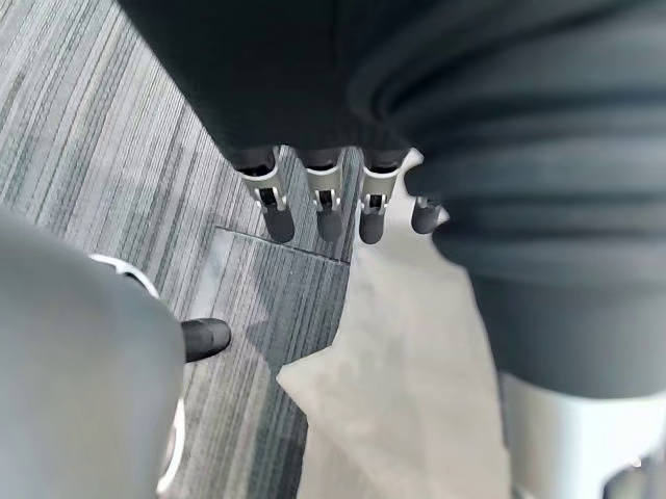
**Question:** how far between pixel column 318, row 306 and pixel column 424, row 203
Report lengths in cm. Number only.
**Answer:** 44.0

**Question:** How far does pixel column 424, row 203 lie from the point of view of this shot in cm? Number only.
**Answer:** 16.4

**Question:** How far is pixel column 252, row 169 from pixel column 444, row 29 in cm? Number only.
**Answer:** 9.8

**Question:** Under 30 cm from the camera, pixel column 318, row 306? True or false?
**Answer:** False.

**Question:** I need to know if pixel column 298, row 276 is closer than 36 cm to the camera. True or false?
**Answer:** False.

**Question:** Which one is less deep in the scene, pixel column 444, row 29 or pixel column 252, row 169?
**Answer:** pixel column 444, row 29

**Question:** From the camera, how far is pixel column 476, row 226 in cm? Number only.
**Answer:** 6.1

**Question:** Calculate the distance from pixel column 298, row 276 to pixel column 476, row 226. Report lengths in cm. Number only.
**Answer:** 53.1

